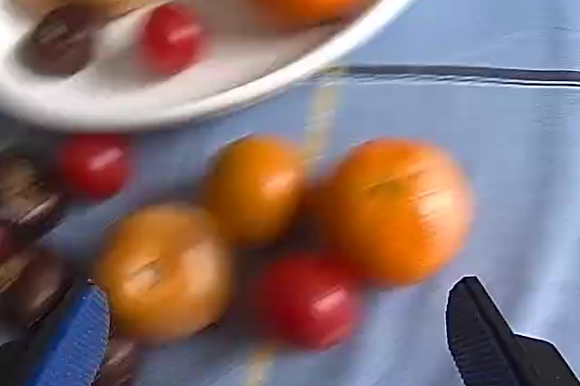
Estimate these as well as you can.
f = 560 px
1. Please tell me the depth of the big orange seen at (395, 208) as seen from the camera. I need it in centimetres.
15.8 centimetres
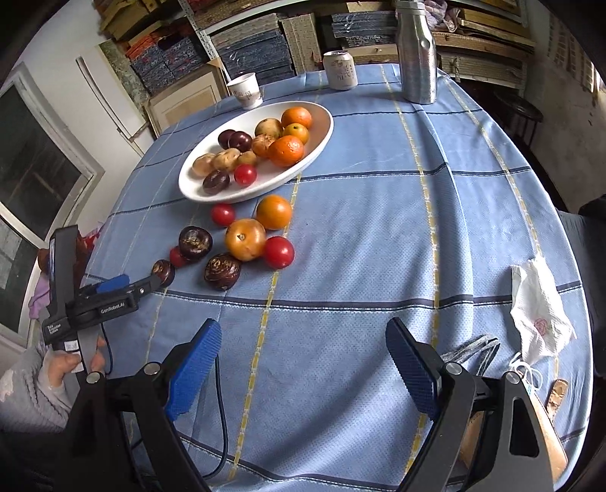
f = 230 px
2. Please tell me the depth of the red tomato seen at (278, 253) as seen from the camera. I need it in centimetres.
21.9 centimetres
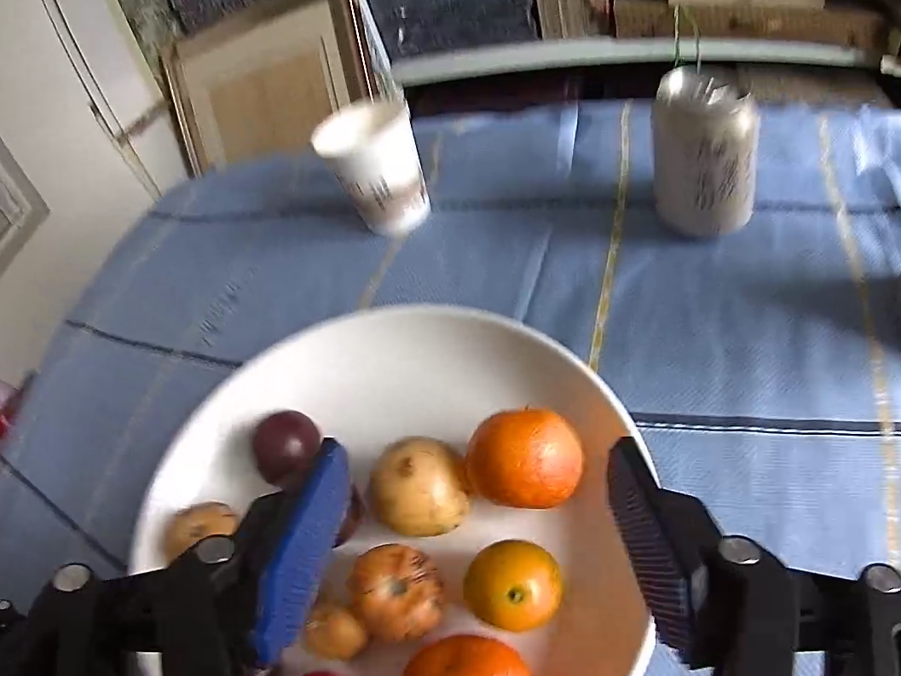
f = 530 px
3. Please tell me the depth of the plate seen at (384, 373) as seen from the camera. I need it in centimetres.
27.9 centimetres
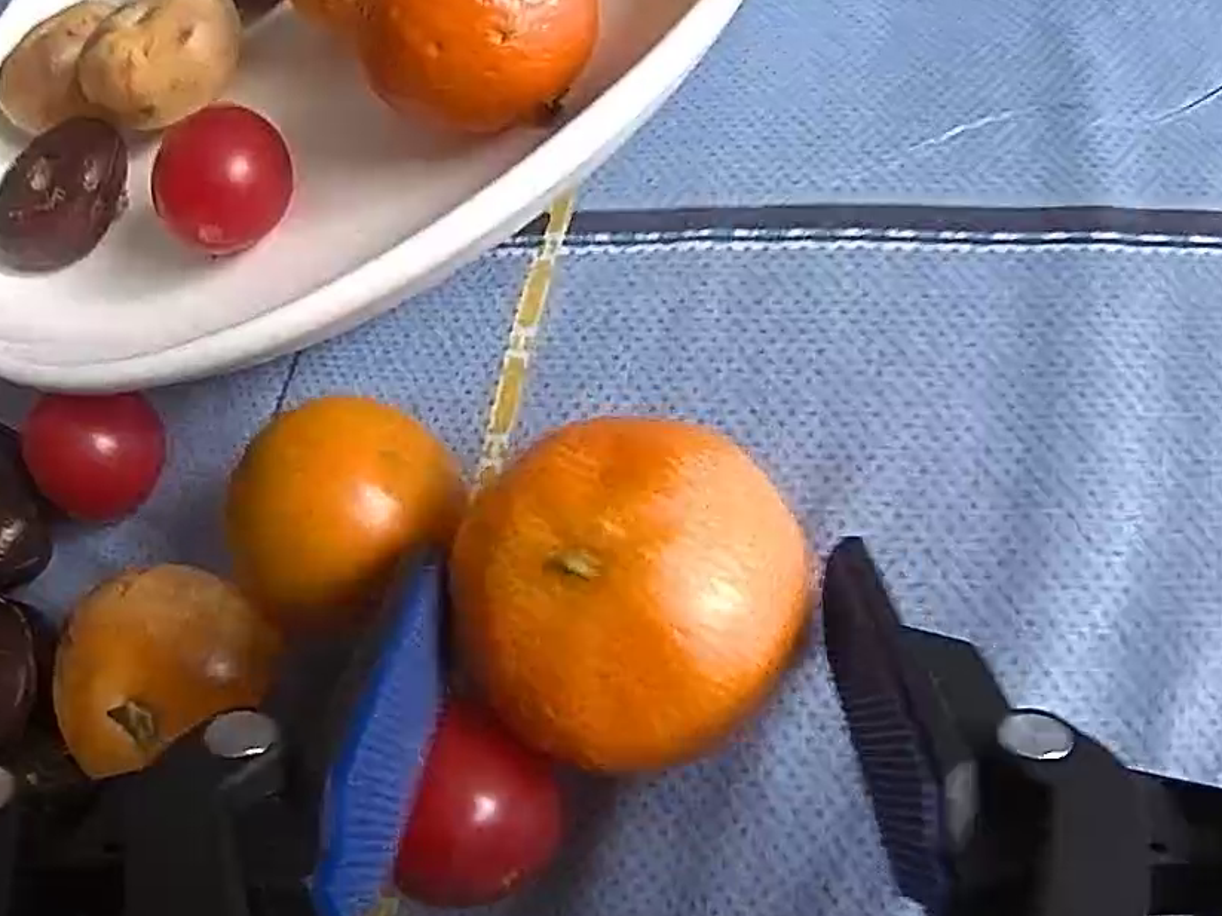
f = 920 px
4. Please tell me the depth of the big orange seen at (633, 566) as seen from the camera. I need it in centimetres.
10.0 centimetres
